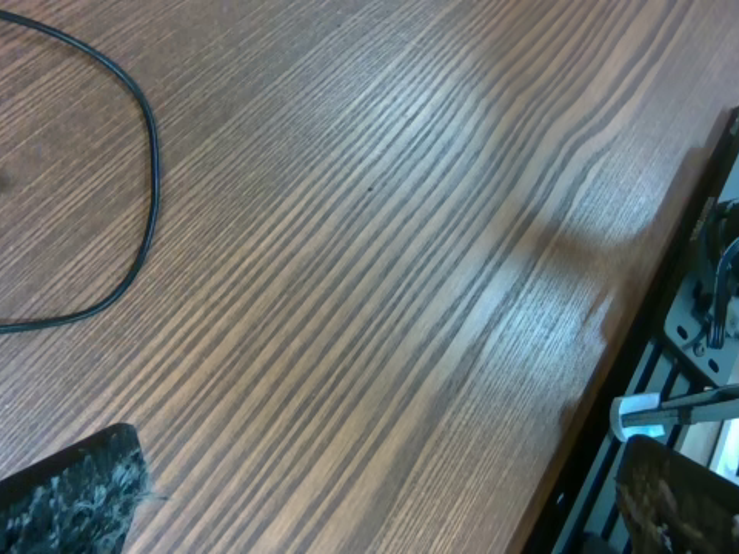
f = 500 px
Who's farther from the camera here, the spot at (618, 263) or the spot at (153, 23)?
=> The spot at (618, 263).
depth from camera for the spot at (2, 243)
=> 20.8 centimetres.
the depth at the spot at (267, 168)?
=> 25.3 centimetres.
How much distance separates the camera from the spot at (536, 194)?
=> 31.6 centimetres.
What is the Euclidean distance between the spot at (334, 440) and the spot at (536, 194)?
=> 19.5 centimetres.
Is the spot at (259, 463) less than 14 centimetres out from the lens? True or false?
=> False.
